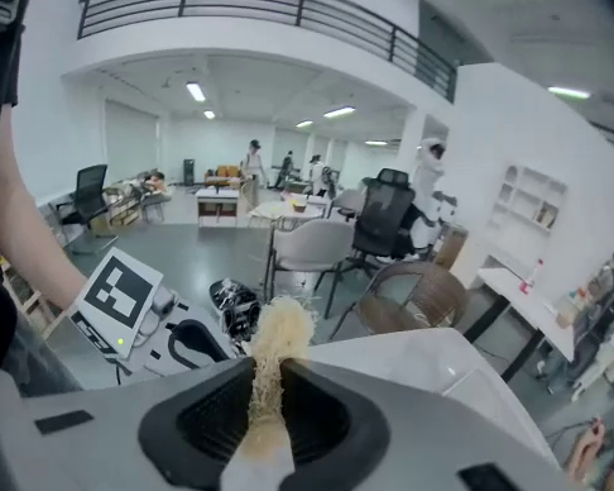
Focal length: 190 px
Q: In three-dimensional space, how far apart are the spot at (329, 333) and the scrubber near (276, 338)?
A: Around 128.0 cm
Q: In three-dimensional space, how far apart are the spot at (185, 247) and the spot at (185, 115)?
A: Around 399.0 cm
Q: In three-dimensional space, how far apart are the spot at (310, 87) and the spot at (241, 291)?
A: Around 357.0 cm
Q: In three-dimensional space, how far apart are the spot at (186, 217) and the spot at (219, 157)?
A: Around 251.4 cm
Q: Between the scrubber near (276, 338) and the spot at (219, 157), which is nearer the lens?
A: The scrubber near (276, 338)
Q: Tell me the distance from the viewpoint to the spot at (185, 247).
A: Around 184.3 cm
